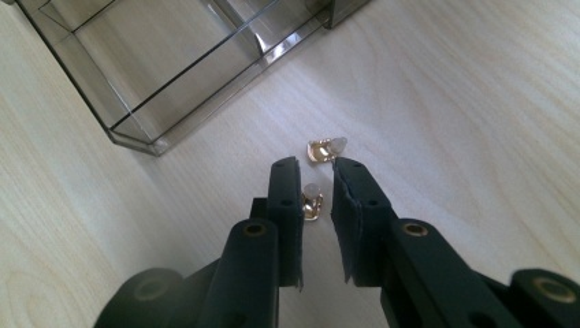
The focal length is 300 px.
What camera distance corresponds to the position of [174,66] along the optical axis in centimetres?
13.9

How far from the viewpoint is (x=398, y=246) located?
2.53 inches

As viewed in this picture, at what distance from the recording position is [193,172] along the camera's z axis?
13.1cm

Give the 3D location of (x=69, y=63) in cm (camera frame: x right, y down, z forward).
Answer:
(-10.5, -4.8, 14.1)

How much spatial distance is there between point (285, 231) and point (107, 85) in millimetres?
120

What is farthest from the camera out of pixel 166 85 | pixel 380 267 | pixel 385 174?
pixel 385 174

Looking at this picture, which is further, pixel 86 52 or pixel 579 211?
pixel 86 52

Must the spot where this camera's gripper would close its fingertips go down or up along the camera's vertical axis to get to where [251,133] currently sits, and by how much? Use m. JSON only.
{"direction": "up", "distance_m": 0.020}

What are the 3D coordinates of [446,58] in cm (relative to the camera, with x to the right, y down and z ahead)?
(7.1, -4.8, 13.3)

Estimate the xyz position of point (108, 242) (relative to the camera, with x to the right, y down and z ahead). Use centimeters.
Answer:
(-7.8, 3.4, 12.8)

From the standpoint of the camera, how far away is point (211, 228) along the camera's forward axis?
12.7cm

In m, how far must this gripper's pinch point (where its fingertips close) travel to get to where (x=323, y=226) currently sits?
0.024

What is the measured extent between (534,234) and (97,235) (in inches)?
7.22

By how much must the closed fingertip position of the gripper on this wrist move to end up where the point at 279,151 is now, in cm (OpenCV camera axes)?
(-1.3, -1.2, 1.9)

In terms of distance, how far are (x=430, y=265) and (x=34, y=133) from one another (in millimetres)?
171

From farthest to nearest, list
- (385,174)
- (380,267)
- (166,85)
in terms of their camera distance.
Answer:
(385,174), (166,85), (380,267)

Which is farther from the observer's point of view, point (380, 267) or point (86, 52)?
point (86, 52)

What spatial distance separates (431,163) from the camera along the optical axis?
0.415 feet

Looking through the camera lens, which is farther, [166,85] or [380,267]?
[166,85]

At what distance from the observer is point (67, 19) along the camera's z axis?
0.480 feet

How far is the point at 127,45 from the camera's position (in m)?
0.142

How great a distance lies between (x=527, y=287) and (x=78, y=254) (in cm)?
15.5

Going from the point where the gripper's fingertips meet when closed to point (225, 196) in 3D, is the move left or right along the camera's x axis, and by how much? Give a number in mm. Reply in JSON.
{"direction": "left", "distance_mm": 37}

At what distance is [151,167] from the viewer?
132 mm

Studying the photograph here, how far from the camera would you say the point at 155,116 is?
0.399 feet

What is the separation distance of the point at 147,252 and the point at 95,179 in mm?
41

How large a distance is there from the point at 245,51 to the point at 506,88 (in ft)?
0.374
